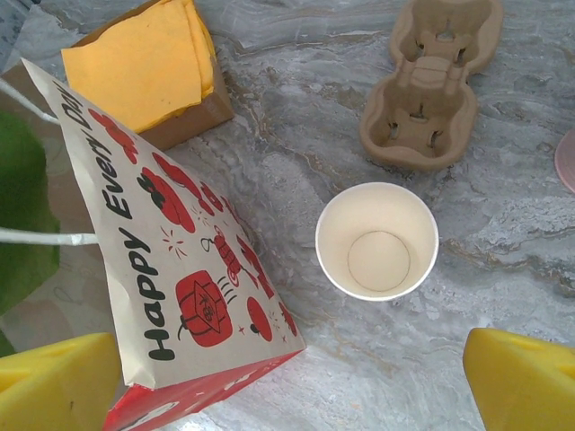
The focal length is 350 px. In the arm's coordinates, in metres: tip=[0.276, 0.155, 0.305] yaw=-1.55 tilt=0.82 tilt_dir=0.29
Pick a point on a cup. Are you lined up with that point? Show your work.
Cup: pixel (377, 241)
Going straight down, the gripper lands at: (371, 341)
Gap right in the picture: about 0.017 m
Gap up in the picture: about 0.095 m
Picture right, in the arm's axes = (cos(yaw), sin(yaw)) = (cos(-1.55), sin(-1.55)) = (0.021, -1.000)
Picture up, in the arm's axes = (-sin(yaw), cos(yaw)) = (1.000, 0.021)
Move = gap right * picture right + gap up * picture up = 0.017 * (0.021, -1.000) + 0.095 * (1.000, 0.021) = (0.095, -0.015) m
New position = tip + move = (0.276, 0.155) + (0.095, -0.015) = (0.371, 0.140) m
Distance to move = sqrt(0.095^2 + (-0.015)^2) = 0.096 m
Lined up (within 0.02 m)? 0.096 >= 0.02, so no
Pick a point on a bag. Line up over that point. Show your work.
Bag: pixel (171, 269)
Going straight down, the gripper lands at: (371, 341)
Gap right in the picture: about -0.087 m
Gap up in the picture: about 0.040 m
Picture right, in the arm's axes = (cos(yaw), sin(yaw)) = (cos(-1.55), sin(-1.55)) = (0.021, -1.000)
Picture up, in the arm's axes = (-sin(yaw), cos(yaw)) = (1.000, 0.021)
Move = gap right * picture right + gap up * picture up = -0.087 * (0.021, -1.000) + 0.040 * (1.000, 0.021) = (0.038, 0.088) m
New position = tip + move = (0.276, 0.155) + (0.038, 0.088) = (0.314, 0.243) m
Distance to move = sqrt(0.038^2 + 0.088^2) = 0.096 m
Lined up before moving (within 0.02 m)? 0.096 >= 0.02, so no
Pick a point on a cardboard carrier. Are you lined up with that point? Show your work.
Cardboard carrier: pixel (431, 84)
Going straight down, the gripper lands at: (371, 341)
Gap right in the picture: about 0.090 m
Gap up in the picture: about 0.248 m
Picture right, in the arm's axes = (cos(yaw), sin(yaw)) = (cos(-1.55), sin(-1.55)) = (0.021, -1.000)
Picture up, in the arm's axes = (-sin(yaw), cos(yaw)) = (1.000, 0.021)
Move = gap right * picture right + gap up * picture up = 0.090 * (0.021, -1.000) + 0.248 * (1.000, 0.021) = (0.250, -0.085) m
New position = tip + move = (0.276, 0.155) + (0.250, -0.085) = (0.526, 0.070) m
Distance to move = sqrt(0.250^2 + (-0.085)^2) = 0.264 m
Lined up (within 0.02 m)? 0.264 >= 0.02, so no
